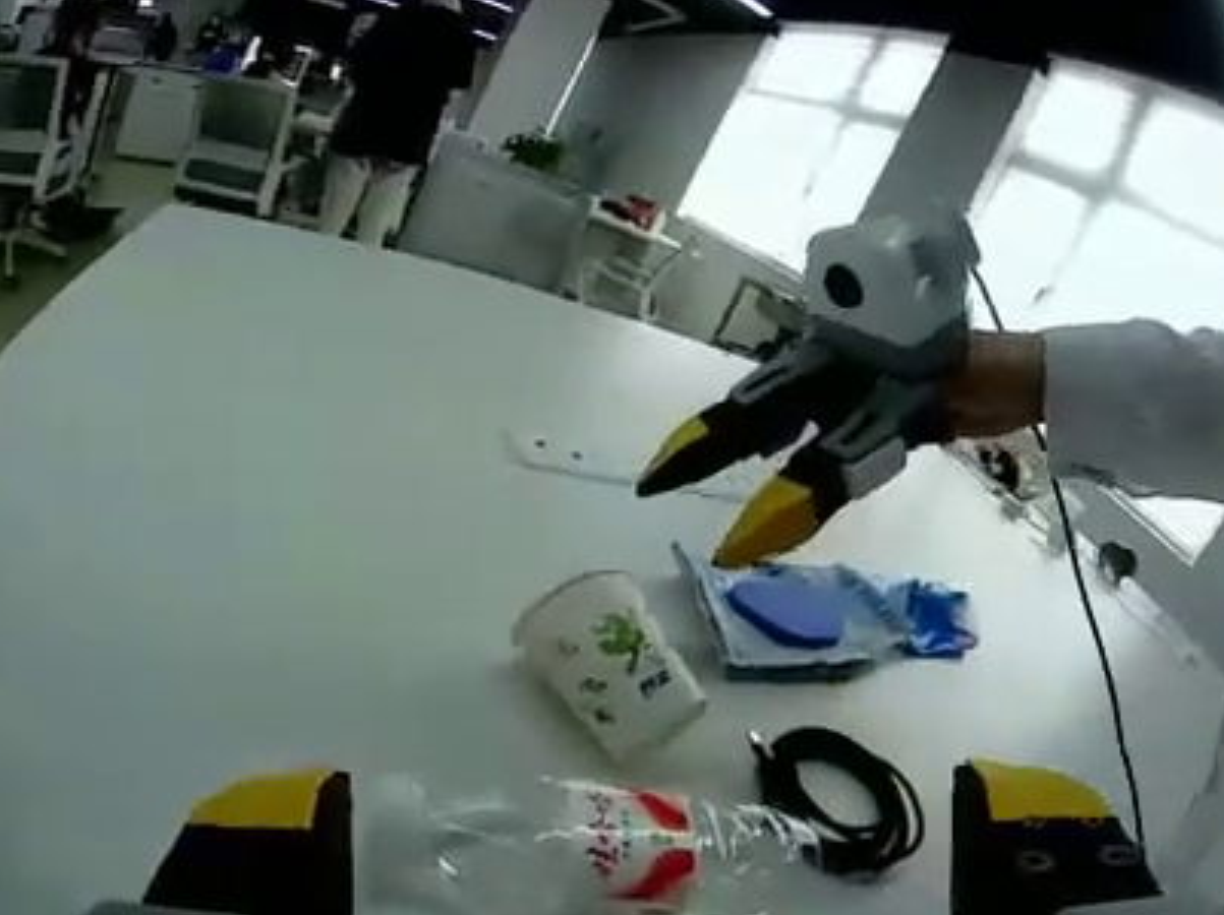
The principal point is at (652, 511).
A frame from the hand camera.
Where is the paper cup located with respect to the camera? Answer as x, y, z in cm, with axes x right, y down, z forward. (-2.1, 7.6, 28.2)
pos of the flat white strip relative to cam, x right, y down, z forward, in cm (-5.7, -3.1, 57.4)
